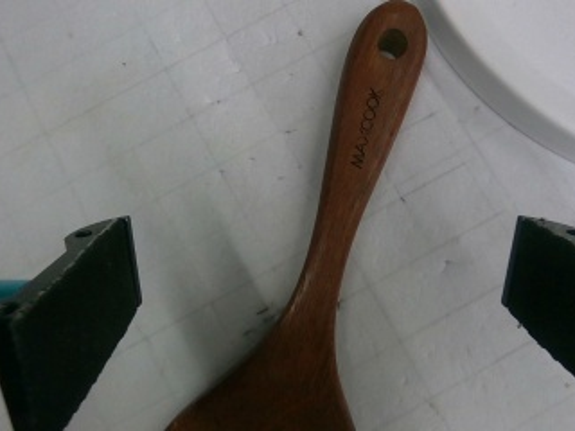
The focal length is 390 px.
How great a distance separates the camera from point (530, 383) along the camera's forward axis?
0.394 ft

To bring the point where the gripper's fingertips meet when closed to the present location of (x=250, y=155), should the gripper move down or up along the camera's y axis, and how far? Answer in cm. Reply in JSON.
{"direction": "up", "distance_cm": 2.6}

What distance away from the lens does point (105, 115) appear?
13.2 centimetres

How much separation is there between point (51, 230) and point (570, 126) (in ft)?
0.549

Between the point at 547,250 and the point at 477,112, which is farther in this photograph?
the point at 477,112

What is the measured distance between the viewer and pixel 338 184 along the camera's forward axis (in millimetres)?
116

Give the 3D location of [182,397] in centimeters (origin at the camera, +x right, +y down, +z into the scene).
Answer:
(-3.3, 5.7, 12.1)

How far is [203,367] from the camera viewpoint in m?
0.122

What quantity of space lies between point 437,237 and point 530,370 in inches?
1.92

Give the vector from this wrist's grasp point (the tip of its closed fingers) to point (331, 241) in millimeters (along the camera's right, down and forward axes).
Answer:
(7, 1, 1)

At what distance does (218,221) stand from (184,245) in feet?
0.044

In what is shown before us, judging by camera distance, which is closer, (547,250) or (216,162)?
(547,250)

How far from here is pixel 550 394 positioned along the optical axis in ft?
0.392

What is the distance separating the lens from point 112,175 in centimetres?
13.0

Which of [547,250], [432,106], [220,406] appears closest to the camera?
[547,250]

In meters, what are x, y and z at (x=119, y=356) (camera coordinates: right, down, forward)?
(-0.054, 0.045, 0.123)

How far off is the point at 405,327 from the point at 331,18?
0.346 ft

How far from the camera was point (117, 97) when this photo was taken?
133mm

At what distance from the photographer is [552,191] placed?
126 mm

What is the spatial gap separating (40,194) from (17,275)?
2.8cm

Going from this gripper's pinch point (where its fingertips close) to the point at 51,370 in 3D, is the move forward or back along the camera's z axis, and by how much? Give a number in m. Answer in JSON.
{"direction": "back", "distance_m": 0.055}

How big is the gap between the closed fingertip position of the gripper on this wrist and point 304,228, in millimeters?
14

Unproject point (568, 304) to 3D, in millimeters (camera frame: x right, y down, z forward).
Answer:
(54, 17, 75)

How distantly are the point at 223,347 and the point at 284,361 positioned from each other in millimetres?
24

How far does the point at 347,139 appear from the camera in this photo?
0.118m

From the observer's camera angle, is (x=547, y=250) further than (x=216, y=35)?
No

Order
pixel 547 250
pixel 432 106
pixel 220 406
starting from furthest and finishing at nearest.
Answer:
pixel 432 106 > pixel 220 406 > pixel 547 250
